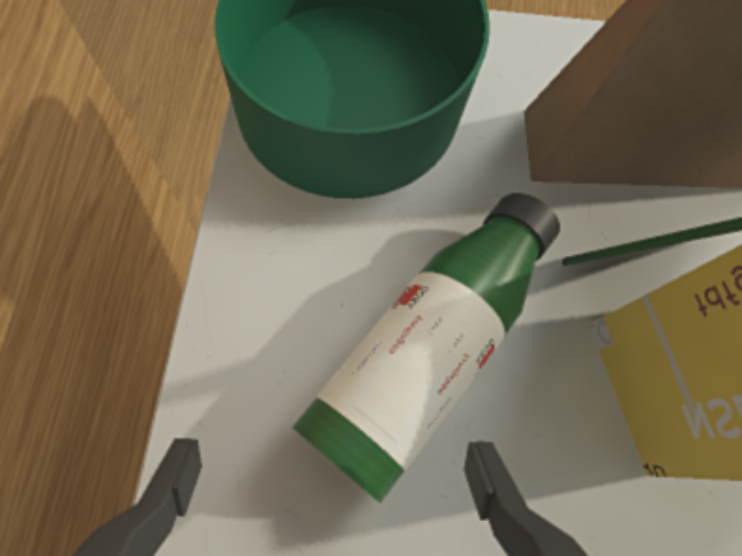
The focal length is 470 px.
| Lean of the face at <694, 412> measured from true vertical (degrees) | 0 deg |
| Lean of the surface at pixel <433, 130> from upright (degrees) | 0 deg |
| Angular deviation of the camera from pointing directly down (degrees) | 22 deg |
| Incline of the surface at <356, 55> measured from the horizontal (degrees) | 0 deg |
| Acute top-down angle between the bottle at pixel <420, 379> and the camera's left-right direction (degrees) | 52 deg |
